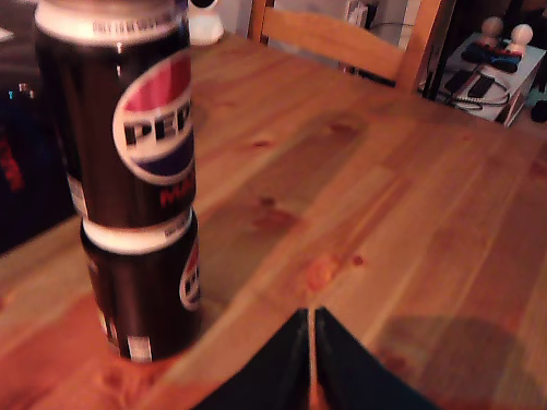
Check if the point at (297, 327) is closer to camera than the point at (158, 146).

yes

Where along the depth axis is the bottom can @ (146, 287), counting from the camera?

roughly 28.0 centimetres

From this vantage point, how far off is the point at (483, 31)?

roughly 186.5 centimetres

Give me the depth of the wooden chair @ (352, 3).

roughly 138.7 centimetres

how far away is the point at (49, 104) from the wooden chair @ (352, 3)

roughly 131.2 centimetres

In terms of distance to the camera, which is greater: the point at (294, 25) or the point at (49, 104)?

the point at (294, 25)

Taking 69 centimetres as the threshold, is the point at (432, 97) beyond it from the camera?

yes

The point at (275, 141) is how far from the camera?

roughly 56.9 centimetres

